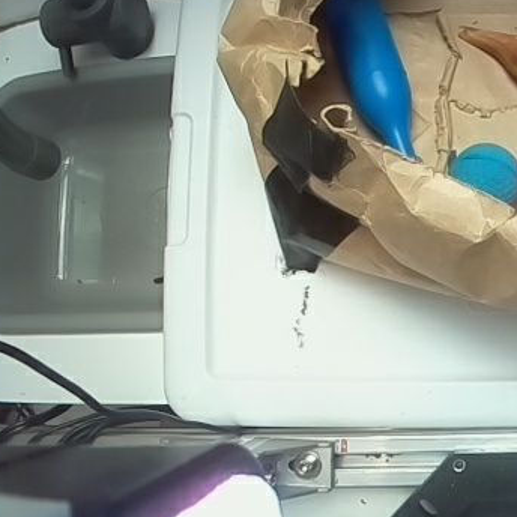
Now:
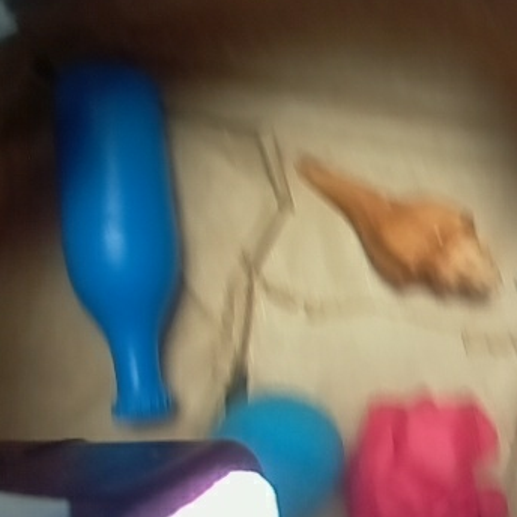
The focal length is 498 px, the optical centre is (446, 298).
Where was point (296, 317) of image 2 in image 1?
[476, 117]
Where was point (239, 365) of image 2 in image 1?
[450, 145]
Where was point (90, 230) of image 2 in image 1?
[369, 75]
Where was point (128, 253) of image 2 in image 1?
[390, 84]
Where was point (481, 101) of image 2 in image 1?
out of view
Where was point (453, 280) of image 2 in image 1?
out of view
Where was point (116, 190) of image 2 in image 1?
[376, 53]
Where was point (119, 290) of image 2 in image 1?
[389, 104]
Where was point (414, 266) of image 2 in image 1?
out of view
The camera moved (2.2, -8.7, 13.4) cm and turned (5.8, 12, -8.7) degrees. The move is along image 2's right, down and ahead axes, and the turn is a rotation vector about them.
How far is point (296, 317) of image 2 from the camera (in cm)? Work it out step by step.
Match in image 1: (476, 117)
Lens distortion: small
With the camera's turn undone = (476, 117) rotated by (-5.8, -12, 8.7) degrees = (395, 170)
Disparity in y = 170 − 317 = -147 px
Pixels from centre = 170 − 298 = -128 px
Depth = (focal length × move down − pixels from centre × move ahead) ÷ disparity = (498 × (-8.7) − (-128) × 13.4) ÷ (-147) = (-4332.6 − (-1715.2)) ÷ (-147) = -2617.4 ÷ (-147) = 17.8 cm
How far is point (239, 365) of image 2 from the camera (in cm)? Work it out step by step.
Match in image 1: (450, 145)
Lens distortion: small
With the camera's turn undone = (450, 145) rotated by (-5.8, -12, 8.7) degrees = (365, 191)
Disparity in y = 191 − 365 = -174 px
Pixels from centre = 191 − 298 = -107 px
Depth = (focal length × move down − pixels from centre × move ahead) ÷ disparity = (498 × (-8.7) − (-107) × 13.4) ÷ (-174) = (-4332.6 − (-1433.8)) ÷ (-174) = -2898.8 ÷ (-174) = 16.7 cm
